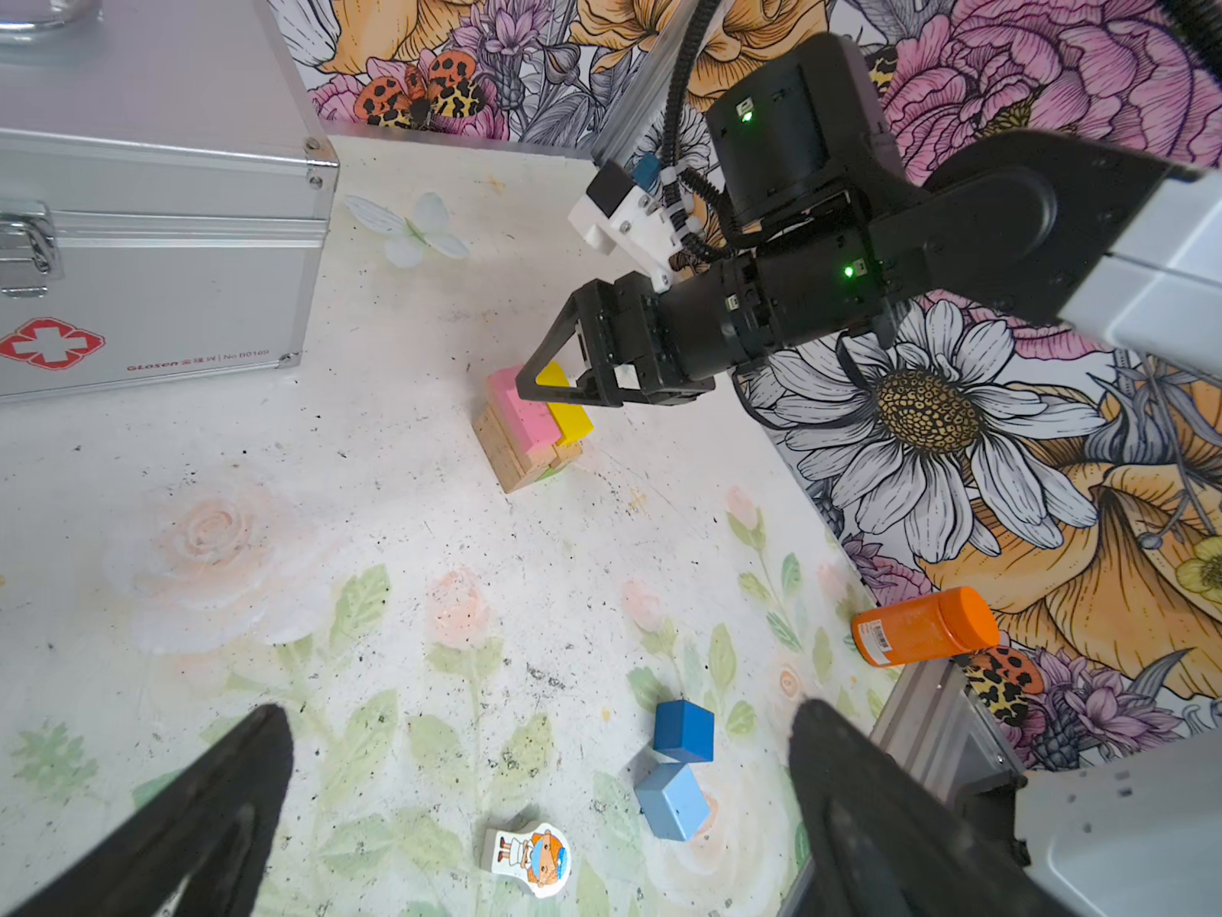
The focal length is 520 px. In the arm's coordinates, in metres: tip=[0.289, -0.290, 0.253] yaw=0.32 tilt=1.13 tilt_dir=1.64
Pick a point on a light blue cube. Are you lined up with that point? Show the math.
Light blue cube: pixel (677, 810)
Going straight down, the gripper lands at: (323, 791)
Gap right in the image ≈ 0.213 m
Gap up in the image ≈ -0.008 m
Image right, in the arm's axes = (cos(yaw), sin(yaw)) = (cos(0.32), sin(0.32)) = (0.949, 0.315)
Image up, in the arm's axes = (-sin(yaw), cos(yaw)) = (-0.315, 0.949)
Move = gap right × image right + gap up × image up = 0.213 × (0.949, 0.315) + (-0.008) × (-0.315, 0.949) = (0.205, 0.060) m
Goal = tip + move = (0.289, -0.290) + (0.205, 0.060) = (0.494, -0.230) m
Length of the move = √(0.205² + 0.060²) = 0.214 m
Lined up (within 0.02 m)? 0.214 ≥ 0.02, so no
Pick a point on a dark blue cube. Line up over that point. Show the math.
Dark blue cube: pixel (682, 720)
Going straight down, the gripper lands at: (323, 791)
Gap right in the image ≈ 0.226 m
Gap up in the image ≈ 0.040 m
Image right, in the arm's axes = (cos(yaw), sin(yaw)) = (cos(0.32), sin(0.32)) = (0.949, 0.315)
Image up, in the arm's axes = (-sin(yaw), cos(yaw)) = (-0.315, 0.949)
Move = gap right × image right + gap up × image up = 0.226 × (0.949, 0.315) + 0.040 × (-0.315, 0.949) = (0.202, 0.109) m
Goal = tip + move = (0.289, -0.290) + (0.202, 0.109) = (0.491, -0.181) m
Length of the move = √(0.202² + 0.109²) = 0.230 m
Lined up already (within 0.02 m)? 0.230 ≥ 0.02, so no
